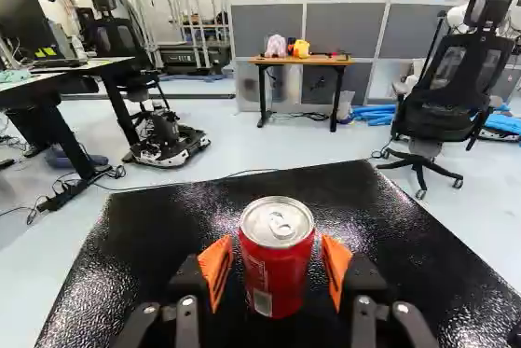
Operator: will need to grip the red can, how wide is it
No need to be exact.
Robot: 5 cm
